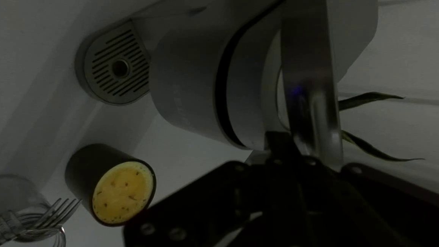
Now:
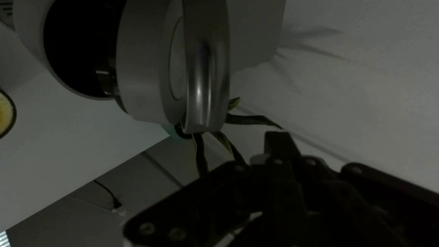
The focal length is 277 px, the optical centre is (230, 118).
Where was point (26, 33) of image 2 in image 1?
[185, 103]
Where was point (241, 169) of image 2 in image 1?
on the gripper
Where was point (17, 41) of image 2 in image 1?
[122, 109]
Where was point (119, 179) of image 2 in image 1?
hidden
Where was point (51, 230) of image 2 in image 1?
out of view
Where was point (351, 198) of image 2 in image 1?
on the gripper
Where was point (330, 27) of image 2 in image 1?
out of view
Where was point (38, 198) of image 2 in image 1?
hidden
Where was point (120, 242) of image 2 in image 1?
on the gripper
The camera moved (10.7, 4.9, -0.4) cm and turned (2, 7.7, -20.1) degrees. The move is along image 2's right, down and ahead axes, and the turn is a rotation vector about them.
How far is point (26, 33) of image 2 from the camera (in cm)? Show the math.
Same point in image 1: (185, 103)
Lens distortion: small
Without the rotation = (185, 103) rotated by (-2, -7.7, 20.1) degrees = (153, 91)
Disparity in x = 153 − 26 = 127 px
Pixels from centre = 153 − 230 = -77 px
Depth = (focal length × move right − pixels from centre × move ahead) ÷ disparity = (277 × 10.7 − (-77) × (-0.4)) ÷ 127 = (2963.9 − 30.8) ÷ 127 = 2933.1 ÷ 127 = 23.1 cm
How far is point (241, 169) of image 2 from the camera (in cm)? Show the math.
Same point in image 1: it moves with the camera, so can't triangulate
Estimated depth ≈ 11.9 cm
